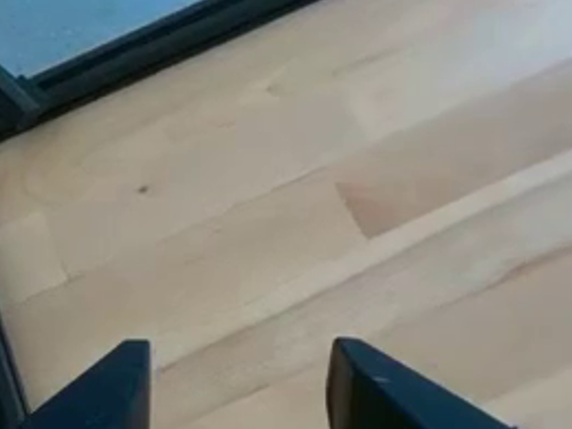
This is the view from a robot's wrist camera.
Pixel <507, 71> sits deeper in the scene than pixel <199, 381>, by 71 mm.
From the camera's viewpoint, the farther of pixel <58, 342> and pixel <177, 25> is pixel <177, 25>.
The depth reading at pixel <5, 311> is 360 mm.
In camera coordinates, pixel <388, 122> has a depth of 405 mm.
